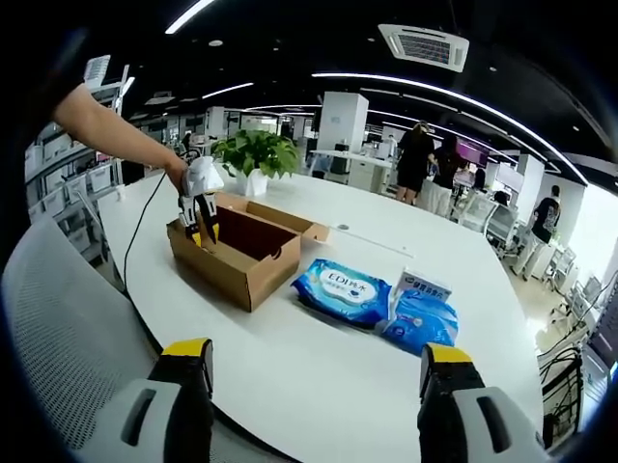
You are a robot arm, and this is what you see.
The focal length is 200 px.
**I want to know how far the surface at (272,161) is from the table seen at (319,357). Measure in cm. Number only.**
73.6

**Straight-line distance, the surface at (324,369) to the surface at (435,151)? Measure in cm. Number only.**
298.1

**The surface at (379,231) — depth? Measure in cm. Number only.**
68.4

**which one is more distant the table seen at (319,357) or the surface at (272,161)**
surface at (272,161)

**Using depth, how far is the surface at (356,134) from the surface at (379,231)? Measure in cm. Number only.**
556.5

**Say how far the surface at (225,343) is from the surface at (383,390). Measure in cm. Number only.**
24.7

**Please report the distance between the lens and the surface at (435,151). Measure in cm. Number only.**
224.0

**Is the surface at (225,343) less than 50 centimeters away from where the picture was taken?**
yep

